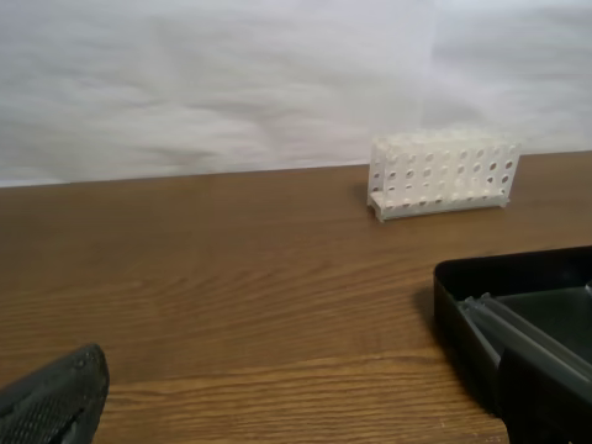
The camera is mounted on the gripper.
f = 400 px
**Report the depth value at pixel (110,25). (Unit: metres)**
0.519 m

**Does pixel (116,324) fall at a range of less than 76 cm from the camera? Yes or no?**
yes

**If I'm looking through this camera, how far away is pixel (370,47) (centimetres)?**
56.8 cm

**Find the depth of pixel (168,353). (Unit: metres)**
0.323 m

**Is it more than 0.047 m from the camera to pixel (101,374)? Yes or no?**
yes

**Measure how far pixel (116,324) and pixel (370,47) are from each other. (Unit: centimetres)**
48.2 cm

